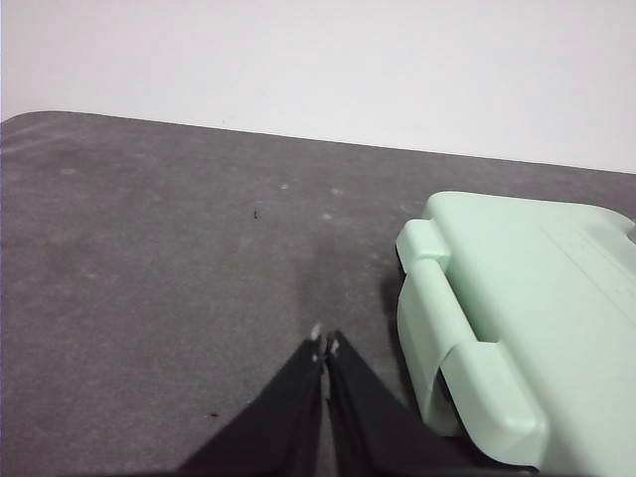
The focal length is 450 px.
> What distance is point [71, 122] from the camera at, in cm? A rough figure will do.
63 centimetres
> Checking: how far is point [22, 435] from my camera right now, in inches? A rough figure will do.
9 inches
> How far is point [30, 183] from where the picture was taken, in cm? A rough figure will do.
46 centimetres
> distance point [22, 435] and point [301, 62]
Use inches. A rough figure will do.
22 inches
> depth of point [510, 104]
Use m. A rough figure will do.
0.71 metres
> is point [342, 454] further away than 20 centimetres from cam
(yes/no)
no
